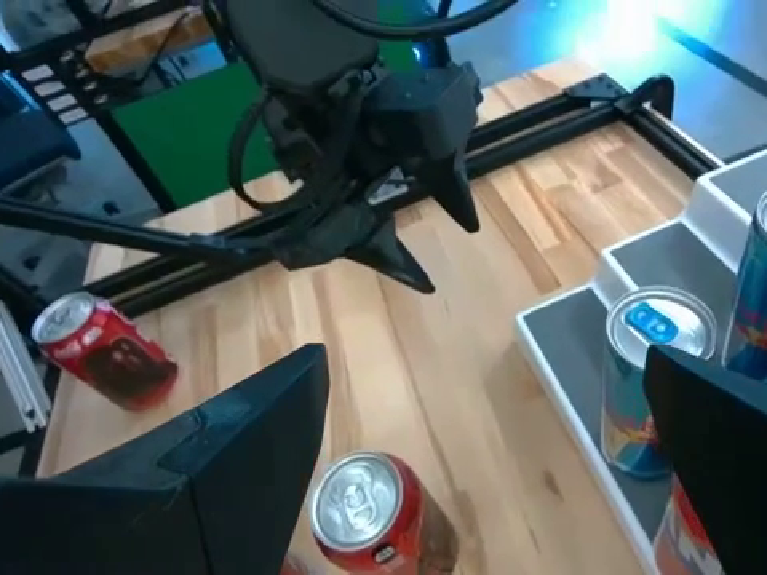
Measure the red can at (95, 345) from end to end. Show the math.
Actual span: about 12.9 cm
Endpoints: (49, 306), (160, 399)
Apparent span = sqrt((160 - 49)^2 + (399 - 306)^2) = 145 px
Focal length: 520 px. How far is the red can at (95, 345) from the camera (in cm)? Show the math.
Distance = focal length * actual span / apparent span = 520 * 12.9 / 145 = 46.3 cm
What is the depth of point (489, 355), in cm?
46.9
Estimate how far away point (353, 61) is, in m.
0.243
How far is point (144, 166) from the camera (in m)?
1.488
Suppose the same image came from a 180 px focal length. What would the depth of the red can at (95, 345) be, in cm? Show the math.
Distance = focal length * actual span / apparent span = 180 * 12.9 / 145 = 16.0 cm
